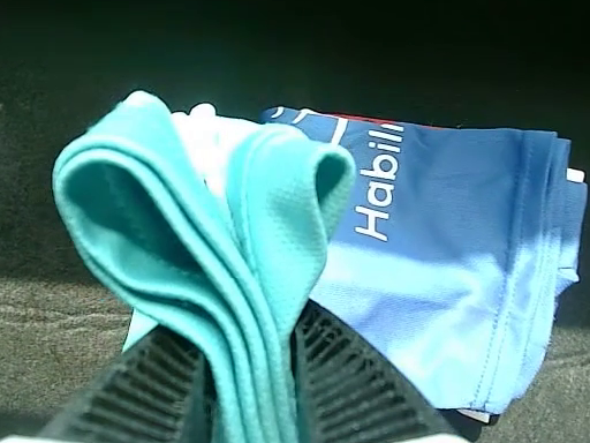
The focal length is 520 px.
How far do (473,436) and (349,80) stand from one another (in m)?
0.242

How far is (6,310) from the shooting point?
292 millimetres

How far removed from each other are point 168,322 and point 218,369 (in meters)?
0.014

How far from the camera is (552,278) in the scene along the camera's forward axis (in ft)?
0.892

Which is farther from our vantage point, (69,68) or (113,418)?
(69,68)

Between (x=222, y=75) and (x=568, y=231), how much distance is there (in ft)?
0.729

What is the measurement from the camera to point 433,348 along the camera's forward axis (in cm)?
28.0

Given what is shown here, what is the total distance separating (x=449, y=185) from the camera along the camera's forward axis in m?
0.285

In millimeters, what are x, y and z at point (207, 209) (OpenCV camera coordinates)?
(-18, -3, 110)

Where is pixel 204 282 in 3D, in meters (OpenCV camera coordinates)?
(-0.020, 0.013, 0.113)

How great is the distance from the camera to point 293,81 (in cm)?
35.2

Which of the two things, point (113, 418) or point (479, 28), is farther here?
point (479, 28)

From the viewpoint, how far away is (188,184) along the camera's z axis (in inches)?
4.21

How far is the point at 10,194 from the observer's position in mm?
305

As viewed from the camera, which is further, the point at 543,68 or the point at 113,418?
the point at 543,68

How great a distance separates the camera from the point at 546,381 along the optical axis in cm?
34.8

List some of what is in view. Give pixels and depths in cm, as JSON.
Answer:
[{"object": "folded teal shirt", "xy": [195, 211], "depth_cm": 10.6}, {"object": "blue shirt", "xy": [449, 246], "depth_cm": 28.2}]

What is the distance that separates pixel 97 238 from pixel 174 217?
0.059 ft
